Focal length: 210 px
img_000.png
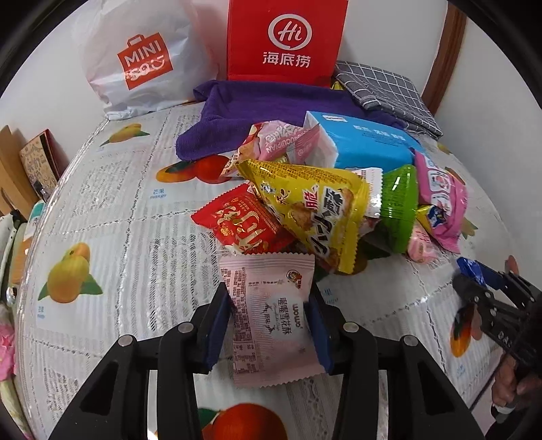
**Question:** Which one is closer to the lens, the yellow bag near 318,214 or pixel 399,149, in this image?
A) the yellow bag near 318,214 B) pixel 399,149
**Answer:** A

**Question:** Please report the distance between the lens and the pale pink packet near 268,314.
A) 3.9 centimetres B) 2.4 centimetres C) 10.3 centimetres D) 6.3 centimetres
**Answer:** C

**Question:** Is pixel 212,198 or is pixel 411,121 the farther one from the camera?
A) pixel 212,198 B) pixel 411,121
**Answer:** B

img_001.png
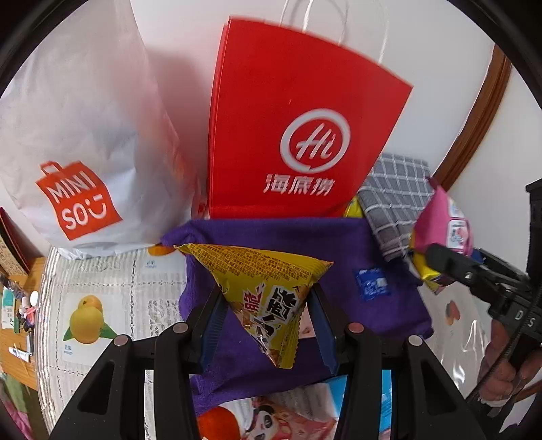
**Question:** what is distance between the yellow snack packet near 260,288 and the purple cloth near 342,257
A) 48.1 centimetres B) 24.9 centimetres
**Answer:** B

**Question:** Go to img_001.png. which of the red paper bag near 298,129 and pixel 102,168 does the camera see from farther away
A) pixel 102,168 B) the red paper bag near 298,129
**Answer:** B

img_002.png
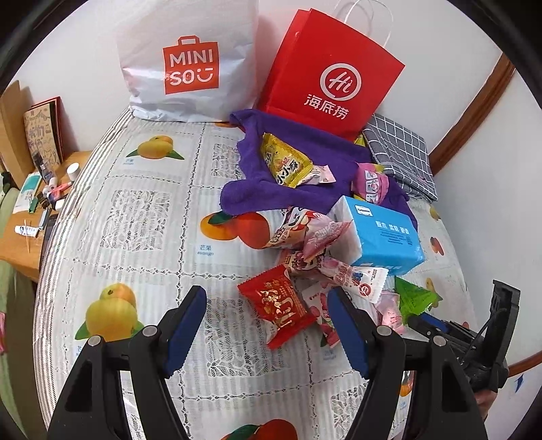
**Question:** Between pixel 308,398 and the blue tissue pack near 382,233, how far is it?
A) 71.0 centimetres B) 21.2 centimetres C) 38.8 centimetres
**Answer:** B

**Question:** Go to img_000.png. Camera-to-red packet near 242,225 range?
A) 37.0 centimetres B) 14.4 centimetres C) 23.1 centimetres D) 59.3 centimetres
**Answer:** B

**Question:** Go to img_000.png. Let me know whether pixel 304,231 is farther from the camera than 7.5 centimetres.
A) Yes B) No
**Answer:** A

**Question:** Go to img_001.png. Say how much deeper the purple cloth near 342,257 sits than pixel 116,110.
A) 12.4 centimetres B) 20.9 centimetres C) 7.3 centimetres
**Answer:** B

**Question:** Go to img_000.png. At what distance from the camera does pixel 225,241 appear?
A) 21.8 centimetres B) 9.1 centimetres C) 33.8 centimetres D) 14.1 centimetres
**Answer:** D

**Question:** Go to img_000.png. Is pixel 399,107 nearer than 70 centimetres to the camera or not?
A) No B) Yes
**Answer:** B

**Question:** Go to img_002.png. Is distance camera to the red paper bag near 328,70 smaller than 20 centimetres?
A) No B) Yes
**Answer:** A

